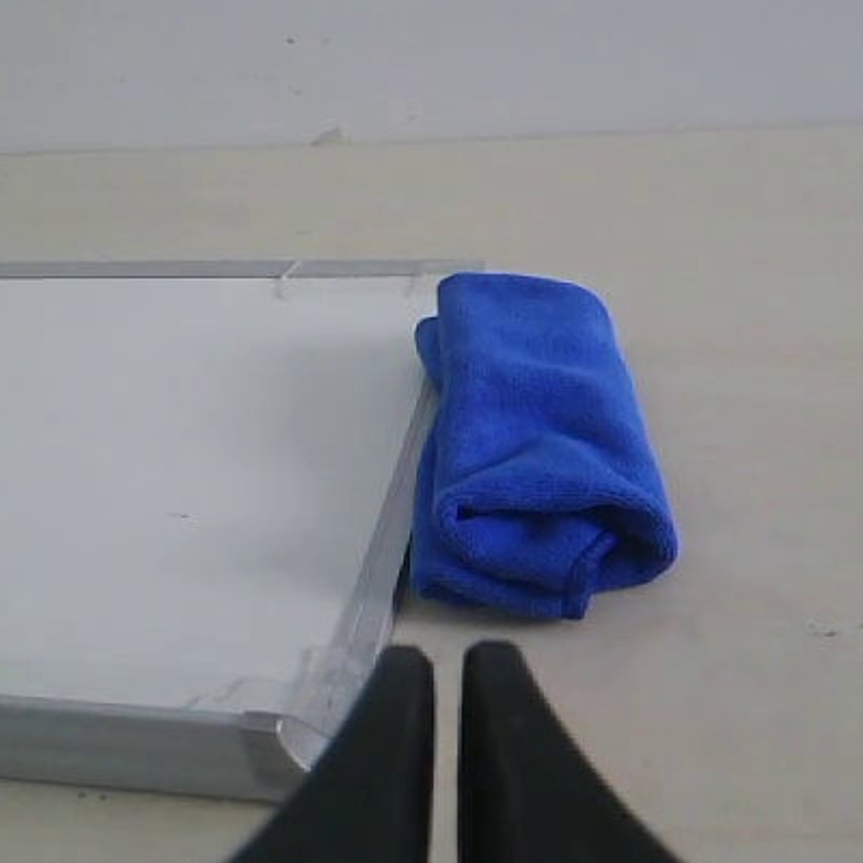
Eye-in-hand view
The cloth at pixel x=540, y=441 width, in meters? roughly 0.082 m
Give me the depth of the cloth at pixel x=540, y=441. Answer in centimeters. roughly 37.3 cm
